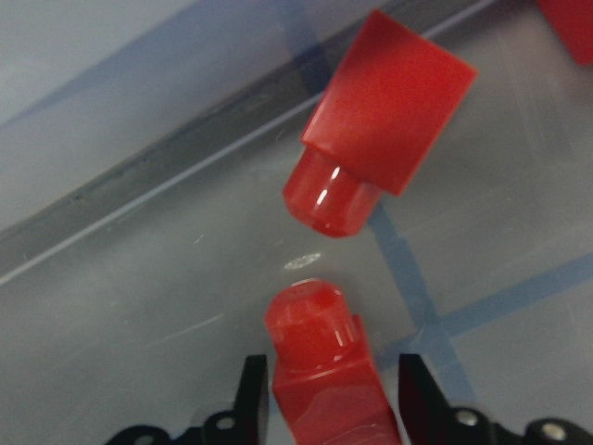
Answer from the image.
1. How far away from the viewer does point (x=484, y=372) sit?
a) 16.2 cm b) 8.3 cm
a
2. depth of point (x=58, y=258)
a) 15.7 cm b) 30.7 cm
a
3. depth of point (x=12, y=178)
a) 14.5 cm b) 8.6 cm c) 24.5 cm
a
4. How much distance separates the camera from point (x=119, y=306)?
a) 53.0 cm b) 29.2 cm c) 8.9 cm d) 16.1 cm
d
